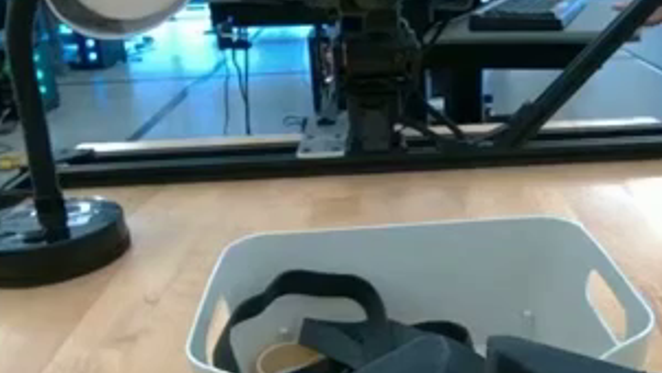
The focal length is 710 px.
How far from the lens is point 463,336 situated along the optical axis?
401mm

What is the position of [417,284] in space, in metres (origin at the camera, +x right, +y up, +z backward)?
(0.051, -0.057, -0.406)

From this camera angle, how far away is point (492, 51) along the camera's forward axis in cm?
116.9

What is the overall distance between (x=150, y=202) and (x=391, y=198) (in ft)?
0.77

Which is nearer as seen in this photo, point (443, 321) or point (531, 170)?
point (443, 321)

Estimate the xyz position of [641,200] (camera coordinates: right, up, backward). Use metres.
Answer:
(0.280, -0.013, -0.617)

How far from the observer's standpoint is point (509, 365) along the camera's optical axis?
0.09 meters

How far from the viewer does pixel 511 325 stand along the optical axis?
1.346 ft

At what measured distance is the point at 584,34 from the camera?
1126 mm

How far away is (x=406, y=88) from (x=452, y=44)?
0.46 meters

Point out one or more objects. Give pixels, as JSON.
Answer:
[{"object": "bands", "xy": [294, 323]}]

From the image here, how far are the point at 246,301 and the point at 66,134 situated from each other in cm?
332.0

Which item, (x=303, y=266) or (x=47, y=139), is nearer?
(x=303, y=266)

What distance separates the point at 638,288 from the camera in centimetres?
46.8

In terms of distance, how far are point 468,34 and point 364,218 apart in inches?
25.60

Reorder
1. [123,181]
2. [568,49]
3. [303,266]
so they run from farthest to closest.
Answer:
[568,49]
[123,181]
[303,266]

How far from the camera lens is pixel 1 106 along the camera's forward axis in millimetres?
4332

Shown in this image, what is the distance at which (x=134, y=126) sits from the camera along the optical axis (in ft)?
11.45
